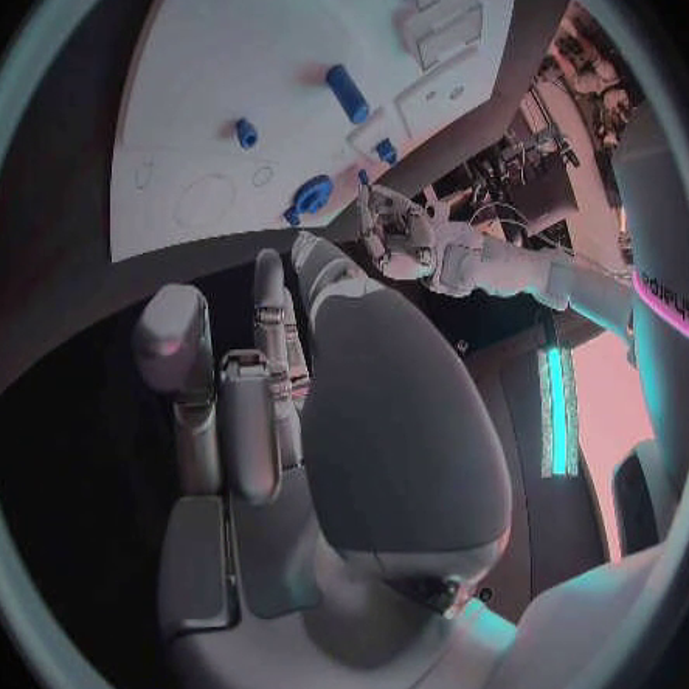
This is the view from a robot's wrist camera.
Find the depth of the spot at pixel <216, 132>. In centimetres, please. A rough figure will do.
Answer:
Maybe 10 centimetres.
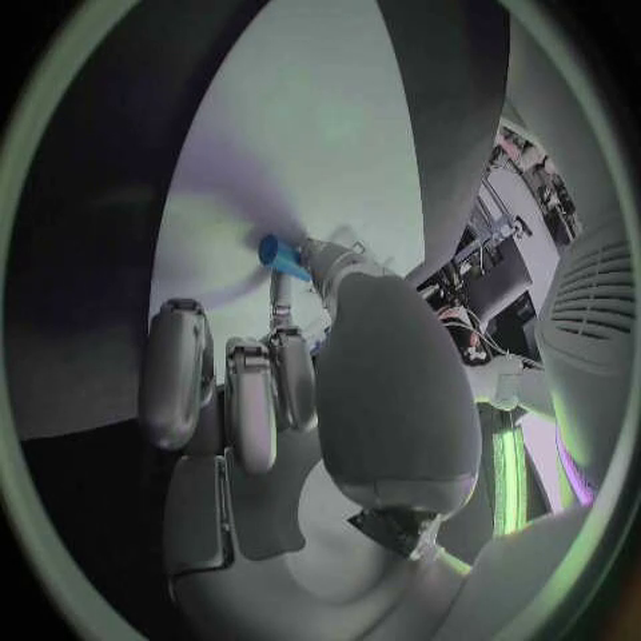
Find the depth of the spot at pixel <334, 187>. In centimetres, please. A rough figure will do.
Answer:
Maybe 9 centimetres.
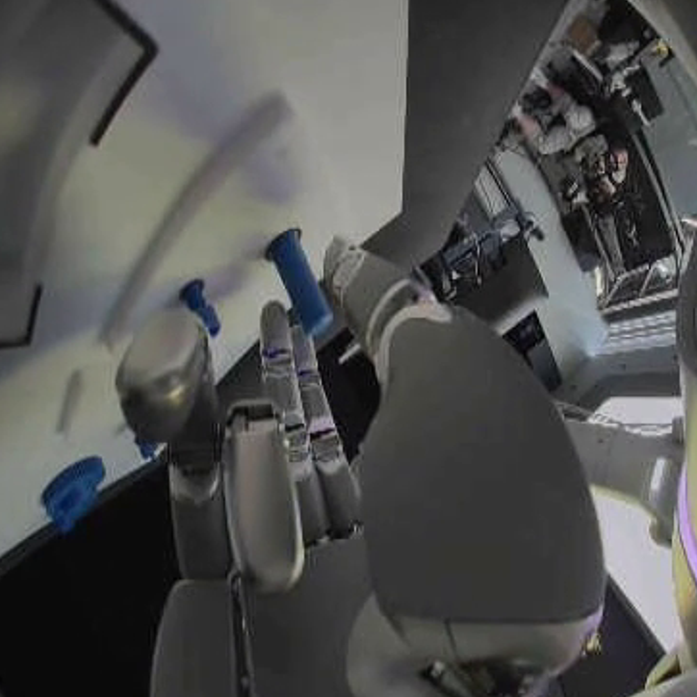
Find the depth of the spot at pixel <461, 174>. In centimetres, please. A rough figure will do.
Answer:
Maybe 23 centimetres.
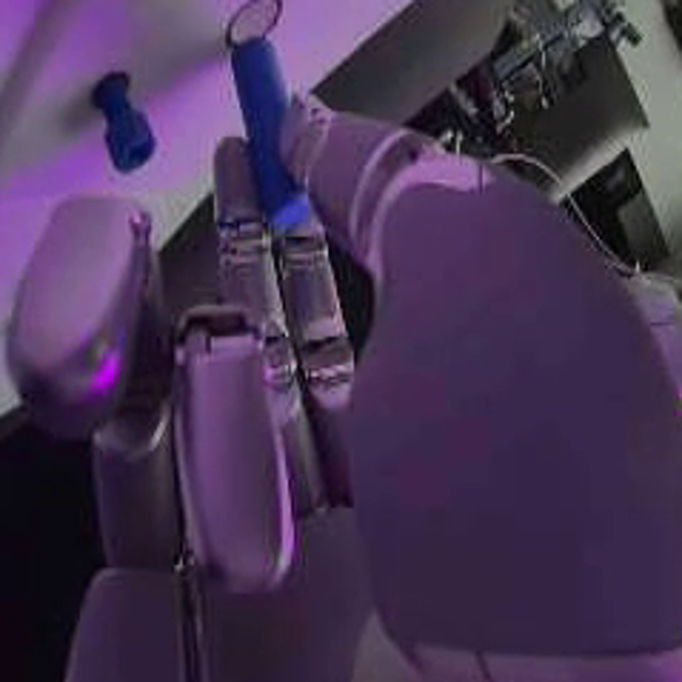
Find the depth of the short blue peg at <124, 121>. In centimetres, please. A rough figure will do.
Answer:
Maybe 9 centimetres.
